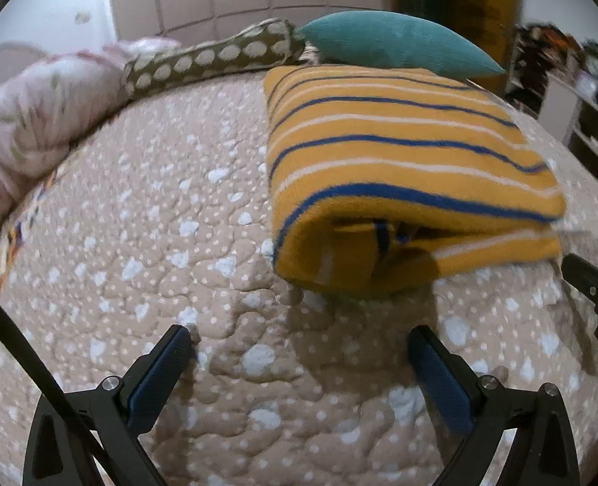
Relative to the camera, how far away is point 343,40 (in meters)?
0.354

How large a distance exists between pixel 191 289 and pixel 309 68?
0.190 metres

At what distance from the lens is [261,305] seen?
0.120 meters

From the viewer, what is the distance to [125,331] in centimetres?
11.1

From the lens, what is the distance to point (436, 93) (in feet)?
0.469

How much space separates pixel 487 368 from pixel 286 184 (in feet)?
0.398

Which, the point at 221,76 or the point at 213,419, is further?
the point at 221,76

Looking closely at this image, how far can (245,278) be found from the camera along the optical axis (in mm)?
130

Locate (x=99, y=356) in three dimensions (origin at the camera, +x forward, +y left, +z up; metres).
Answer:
(0.099, 0.111, -0.062)

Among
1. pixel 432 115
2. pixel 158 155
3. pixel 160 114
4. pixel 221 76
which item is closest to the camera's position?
pixel 432 115

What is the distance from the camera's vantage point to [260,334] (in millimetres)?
110

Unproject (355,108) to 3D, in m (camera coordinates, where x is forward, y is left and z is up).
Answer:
(0.124, -0.031, 0.073)

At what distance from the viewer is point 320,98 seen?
5.22 inches

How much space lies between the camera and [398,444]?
0.070m

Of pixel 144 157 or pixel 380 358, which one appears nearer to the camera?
pixel 380 358

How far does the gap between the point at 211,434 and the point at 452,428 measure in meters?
0.092

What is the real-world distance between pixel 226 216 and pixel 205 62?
44.7 cm

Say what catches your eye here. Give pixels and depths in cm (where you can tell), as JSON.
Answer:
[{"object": "pink floral duvet", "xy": [23, 123]}, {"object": "quilted beige bedspread", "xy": [202, 232], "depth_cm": 15.4}, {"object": "olive dotted bolster", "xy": [215, 59], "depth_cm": 39.9}, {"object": "teal pillow", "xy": [390, 44], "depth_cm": 35.0}, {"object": "yellow knitted sweater", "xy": [399, 157], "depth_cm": 9.8}]
